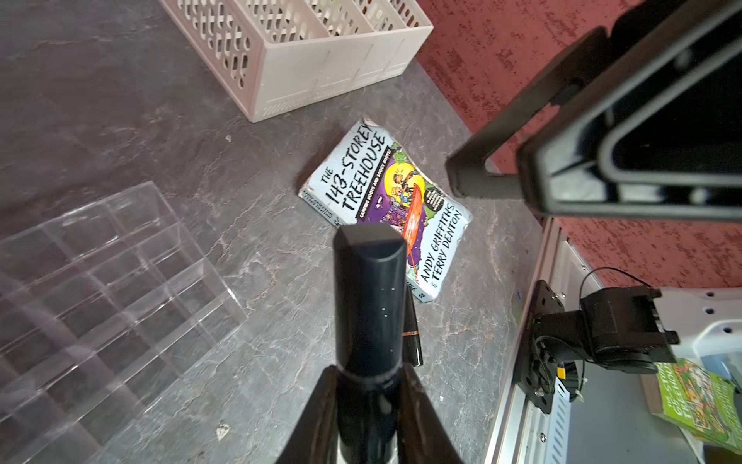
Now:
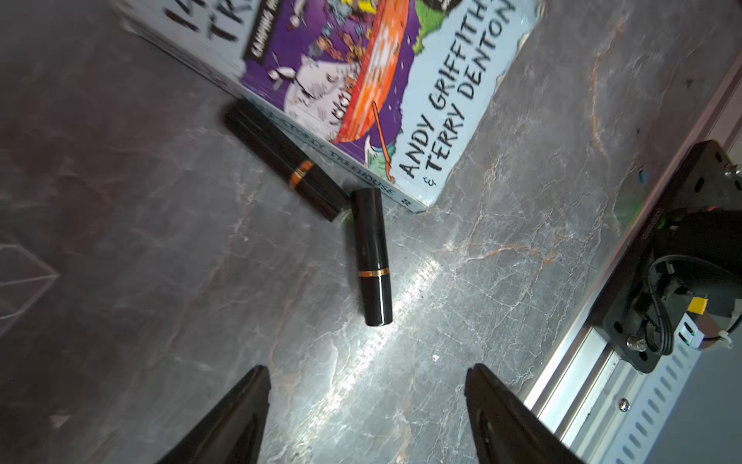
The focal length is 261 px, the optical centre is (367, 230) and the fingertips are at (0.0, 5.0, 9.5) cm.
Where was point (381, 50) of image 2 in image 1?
[411, 223]
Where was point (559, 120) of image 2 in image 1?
[479, 262]
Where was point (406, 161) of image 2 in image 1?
[423, 273]
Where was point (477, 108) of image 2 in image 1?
[451, 252]
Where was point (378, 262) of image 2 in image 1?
[414, 326]
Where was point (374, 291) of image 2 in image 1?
[413, 343]
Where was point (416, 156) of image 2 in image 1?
[427, 271]
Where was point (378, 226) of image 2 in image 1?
[412, 306]
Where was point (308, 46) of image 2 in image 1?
[382, 217]
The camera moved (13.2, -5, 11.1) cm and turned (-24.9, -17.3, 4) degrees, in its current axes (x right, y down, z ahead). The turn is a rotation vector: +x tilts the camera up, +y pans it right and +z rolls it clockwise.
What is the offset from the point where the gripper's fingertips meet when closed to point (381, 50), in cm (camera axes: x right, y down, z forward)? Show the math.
In image 1: (411, 223)
Lens distortion: small
With the camera's turn undone = (411, 223) rotated by (24.9, 17.3, -4) degrees = (507, 84)
Parallax in x = 507 - 381 = 126 px
Pixels from centre = 507 - 367 = 140 px
Depth = (focal length * move right - pixels from centre * move ahead) / parallax = (261 * 13.2 - 140 * 11.1) / 126 = (3445.2 - 1554) / 126 = 1891.2 / 126 = 15.0 cm
Right of the camera ~ 0.8 cm
Down from the camera ~ -9.6 cm
Offset = (right, down, depth) - fingertips = (0.8, -9.6, 15.0) - (0.0, 5.0, 9.5) = (0.8, -14.6, 5.5) cm
Would the fingertips close on that exact spot? no
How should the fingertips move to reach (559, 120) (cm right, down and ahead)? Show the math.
In image 1: (479, 262)
Lens distortion: small
With the camera's turn undone = (479, 262) rotated by (24.9, 17.3, -4) degrees = (600, 125)
Parallax in x = 600 - 559 = 41 px
Pixels from centre = 600 - 367 = 233 px
Depth = (focal length * move right - pixels from centre * move ahead) / parallax = (261 * 13.2 - 233 * 11.1) / 41 = (3445.2 - 2586.3) / 41 = 858.9 / 41 = 20.9 cm
Right of the camera ~ 15.4 cm
Down from the camera ~ -8.3 cm
Offset = (right, down, depth) - fingertips = (15.4, -8.3, 20.9) - (0.0, 5.0, 9.5) = (15.4, -13.3, 11.4) cm
Would the fingertips close on that exact spot? no
